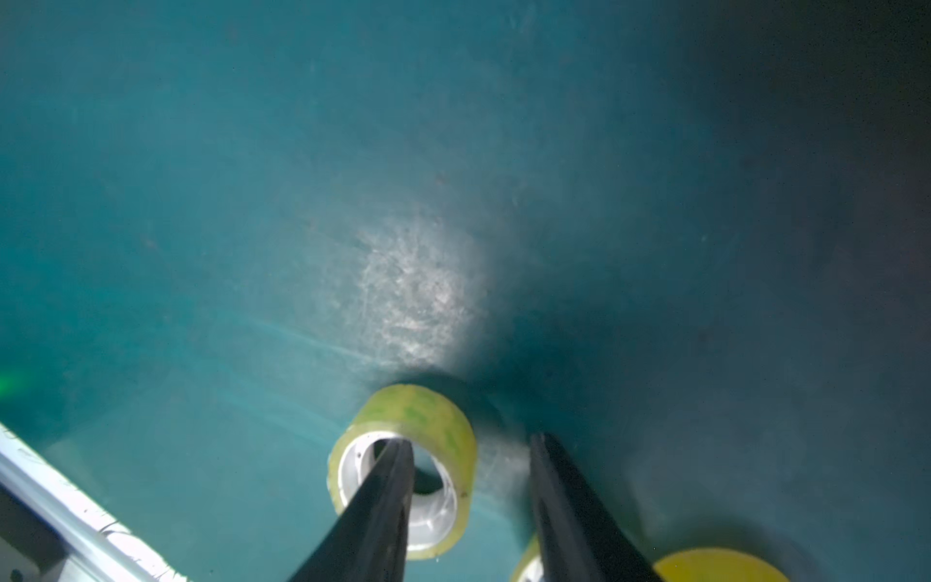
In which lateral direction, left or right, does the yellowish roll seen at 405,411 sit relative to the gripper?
left
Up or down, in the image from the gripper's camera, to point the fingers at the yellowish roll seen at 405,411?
up
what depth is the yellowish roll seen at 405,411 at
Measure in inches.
about 3.6 inches
